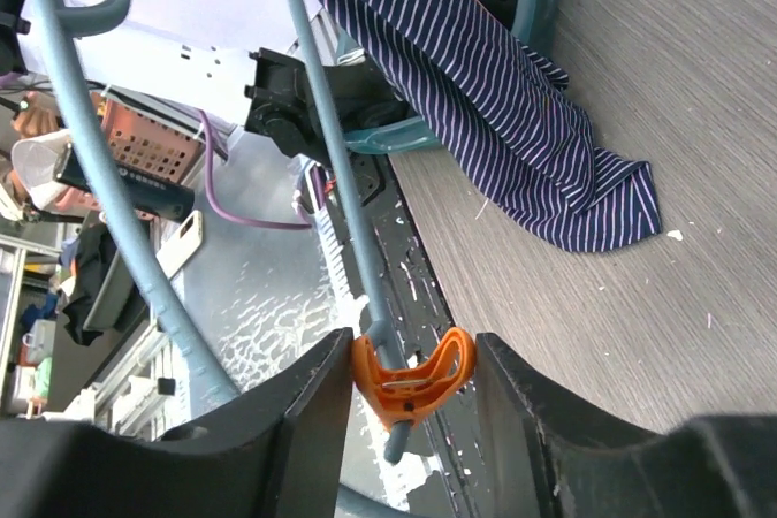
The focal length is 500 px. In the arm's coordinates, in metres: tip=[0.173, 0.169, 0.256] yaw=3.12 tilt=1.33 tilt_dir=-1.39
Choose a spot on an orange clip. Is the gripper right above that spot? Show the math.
Orange clip: pixel (405, 391)
Going straight down, the gripper lands at: (648, 419)
Error right in the picture: about -0.004 m
Error up in the picture: about -0.014 m (as if seen from straight overhead; perspective puts the point's pixel above the landing spot)
Picture right, in the arm's axes = (cos(yaw), sin(yaw)) = (cos(3.12), sin(3.12)) = (-1.000, 0.022)
Picture up, in the arm's axes = (-sin(yaw), cos(yaw)) = (-0.022, -1.000)
Move = error right * picture right + error up * picture up = -0.004 * (-1.000, 0.022) + (-0.014) * (-0.022, -1.000) = (0.004, 0.014) m
New position = tip + move = (0.173, 0.169) + (0.004, 0.014) = (0.177, 0.183) m
Distance to move = sqrt(0.004^2 + 0.014^2) = 0.015 m
Lined up (within 0.02 m)? 0.015 < 0.02, so yes
